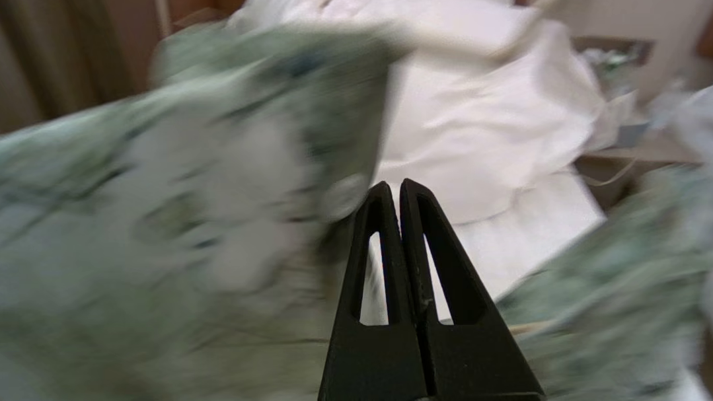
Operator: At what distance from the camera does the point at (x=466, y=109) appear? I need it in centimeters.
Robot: 87 cm
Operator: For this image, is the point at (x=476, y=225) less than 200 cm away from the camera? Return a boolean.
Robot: true
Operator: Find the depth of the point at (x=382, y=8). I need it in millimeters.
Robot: 969 mm
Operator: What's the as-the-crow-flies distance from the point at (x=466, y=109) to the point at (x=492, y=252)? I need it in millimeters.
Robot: 295 mm
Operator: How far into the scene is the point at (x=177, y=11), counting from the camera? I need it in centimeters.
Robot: 140 cm
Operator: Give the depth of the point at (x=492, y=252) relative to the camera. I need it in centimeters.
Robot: 88 cm
